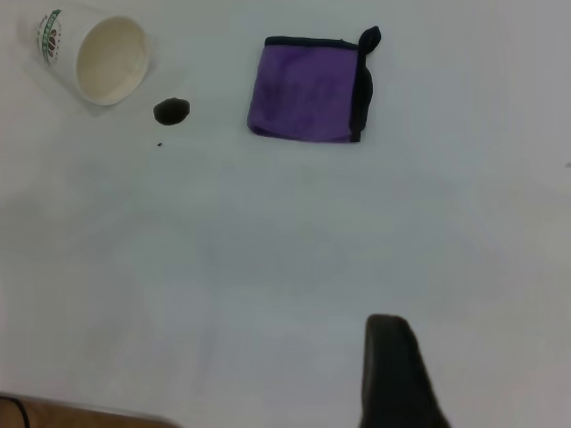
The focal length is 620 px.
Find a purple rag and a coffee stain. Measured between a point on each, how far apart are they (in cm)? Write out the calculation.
Purple rag: pixel (308, 101), depth ~ 59.3 cm
Coffee stain: pixel (172, 110), depth ~ 61.0 cm
Offset in the image plane ~ 13.3 cm
Depth offset = 61.0 - 59.3 = 1.7 cm
Total distance = sqrt(offset in the image plane**2 + depth offset**2) = sqrt(13.3**2 + 1.7**2) = 13.4 cm
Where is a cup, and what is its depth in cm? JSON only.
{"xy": [94, 55], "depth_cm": 60.1}
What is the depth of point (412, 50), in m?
0.626
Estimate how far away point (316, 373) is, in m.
0.464
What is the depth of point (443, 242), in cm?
51.2
